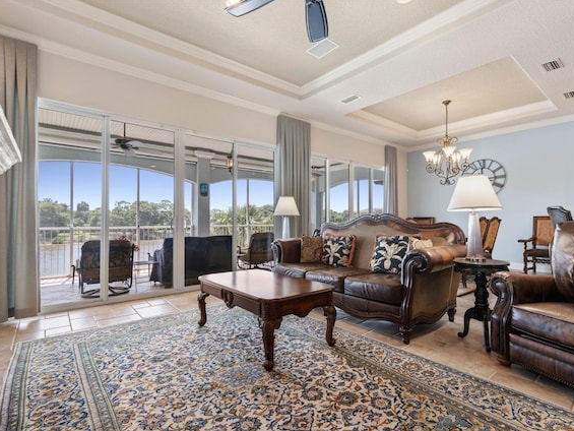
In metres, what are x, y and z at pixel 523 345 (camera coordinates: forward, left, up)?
(1.97, -1.50, -0.82)

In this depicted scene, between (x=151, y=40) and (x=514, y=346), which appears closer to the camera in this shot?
(x=514, y=346)

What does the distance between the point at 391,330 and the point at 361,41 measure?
10.1 feet

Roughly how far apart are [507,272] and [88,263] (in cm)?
422

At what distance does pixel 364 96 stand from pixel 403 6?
1.68 m

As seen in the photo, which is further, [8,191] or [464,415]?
[8,191]

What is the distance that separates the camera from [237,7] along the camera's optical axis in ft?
6.84

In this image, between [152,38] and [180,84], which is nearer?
[152,38]

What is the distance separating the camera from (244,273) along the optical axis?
304 cm

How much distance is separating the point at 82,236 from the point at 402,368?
3.68 m

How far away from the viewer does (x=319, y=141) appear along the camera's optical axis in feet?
19.7

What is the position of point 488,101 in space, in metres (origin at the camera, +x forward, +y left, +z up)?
(5.27, -3.40, 1.93)

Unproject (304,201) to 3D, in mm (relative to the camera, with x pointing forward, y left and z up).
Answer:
(5524, -307, 243)

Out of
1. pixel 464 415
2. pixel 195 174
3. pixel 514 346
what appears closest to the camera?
pixel 464 415

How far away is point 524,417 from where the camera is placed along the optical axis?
5.12 ft

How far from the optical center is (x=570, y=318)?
1.77 meters

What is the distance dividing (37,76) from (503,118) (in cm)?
717

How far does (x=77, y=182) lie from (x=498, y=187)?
288 inches

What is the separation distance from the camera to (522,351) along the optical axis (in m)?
1.98

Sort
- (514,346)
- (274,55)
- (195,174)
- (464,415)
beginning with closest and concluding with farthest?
(464,415), (514,346), (274,55), (195,174)

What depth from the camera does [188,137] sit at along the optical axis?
175 inches

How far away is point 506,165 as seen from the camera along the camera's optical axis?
629cm

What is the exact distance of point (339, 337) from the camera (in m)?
2.61
